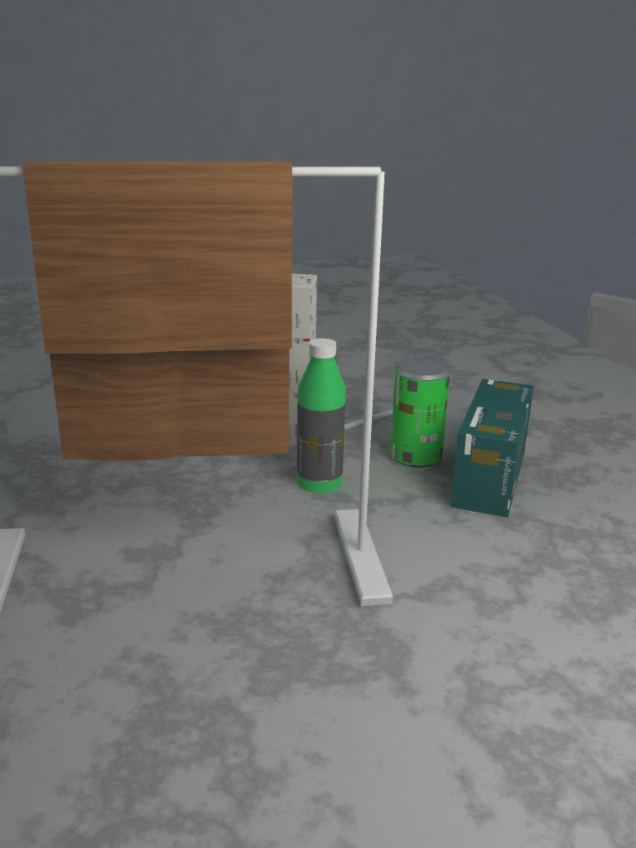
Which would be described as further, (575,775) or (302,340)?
(302,340)

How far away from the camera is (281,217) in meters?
0.69

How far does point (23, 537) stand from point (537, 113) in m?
3.01

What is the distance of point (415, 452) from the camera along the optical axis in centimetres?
102.3

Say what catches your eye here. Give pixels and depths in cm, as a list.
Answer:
- can [419, 412]: 100.0 cm
- bottle [320, 421]: 93.3 cm

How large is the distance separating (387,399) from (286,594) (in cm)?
49.8

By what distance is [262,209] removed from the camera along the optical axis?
0.68m

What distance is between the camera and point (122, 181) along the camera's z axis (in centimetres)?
65.9

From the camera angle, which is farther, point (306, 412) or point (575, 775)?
point (306, 412)

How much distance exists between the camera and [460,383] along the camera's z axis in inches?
51.06

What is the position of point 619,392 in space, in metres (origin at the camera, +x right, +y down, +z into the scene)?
(0.460, -0.047, 1.273)

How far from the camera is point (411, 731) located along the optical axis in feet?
2.09

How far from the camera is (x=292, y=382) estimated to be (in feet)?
3.43

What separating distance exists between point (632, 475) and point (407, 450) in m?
0.28

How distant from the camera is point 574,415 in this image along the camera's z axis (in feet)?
3.91

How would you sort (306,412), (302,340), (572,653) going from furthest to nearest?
(302,340) > (306,412) > (572,653)

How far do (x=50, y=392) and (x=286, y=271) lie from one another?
64.4 centimetres

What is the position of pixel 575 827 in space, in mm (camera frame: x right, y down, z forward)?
(173, 272, 562)
